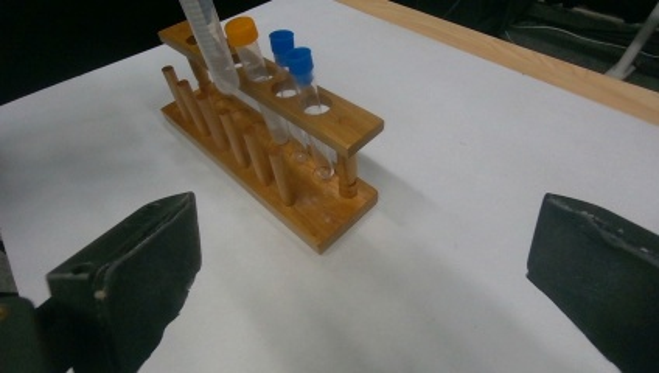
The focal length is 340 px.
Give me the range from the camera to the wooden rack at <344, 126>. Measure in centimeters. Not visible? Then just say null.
about 21.2 cm

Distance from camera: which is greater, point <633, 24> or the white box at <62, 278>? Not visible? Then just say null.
null

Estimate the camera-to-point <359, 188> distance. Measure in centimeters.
about 27.0 cm

